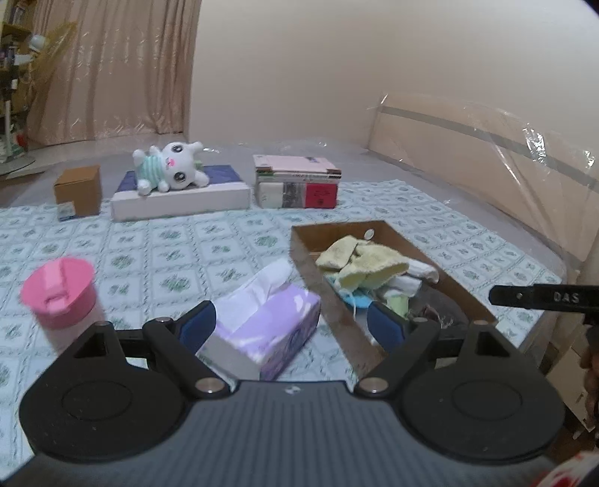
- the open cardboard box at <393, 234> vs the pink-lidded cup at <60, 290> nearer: The pink-lidded cup.
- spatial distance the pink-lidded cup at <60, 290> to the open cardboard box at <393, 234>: 54.9 centimeters.
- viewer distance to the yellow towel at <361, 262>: 39.6 centimeters.
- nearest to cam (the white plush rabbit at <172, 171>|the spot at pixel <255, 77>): The white plush rabbit at <172, 171>.
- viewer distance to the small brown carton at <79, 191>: 54.3 centimeters.
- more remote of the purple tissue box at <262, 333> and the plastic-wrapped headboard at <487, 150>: The plastic-wrapped headboard.
